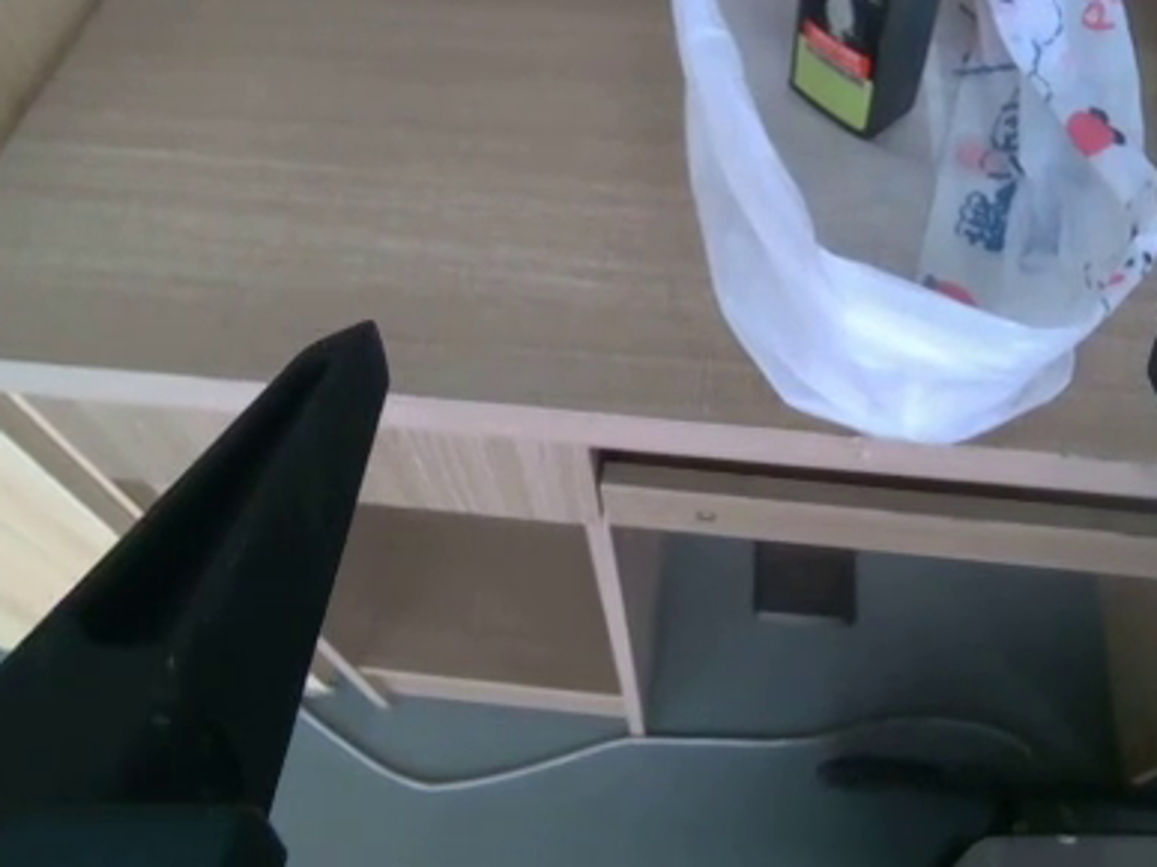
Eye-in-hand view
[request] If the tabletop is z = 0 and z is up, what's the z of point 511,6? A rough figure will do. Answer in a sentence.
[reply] Its height is 0 cm.
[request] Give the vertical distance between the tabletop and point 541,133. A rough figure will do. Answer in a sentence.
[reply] It's 0 cm up.
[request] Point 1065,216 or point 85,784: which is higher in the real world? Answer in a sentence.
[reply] It's point 85,784.
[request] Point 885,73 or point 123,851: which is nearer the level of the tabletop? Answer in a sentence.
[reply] Point 885,73 is lower.
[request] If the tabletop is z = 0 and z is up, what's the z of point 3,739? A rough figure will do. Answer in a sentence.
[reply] Its height is 29 cm.
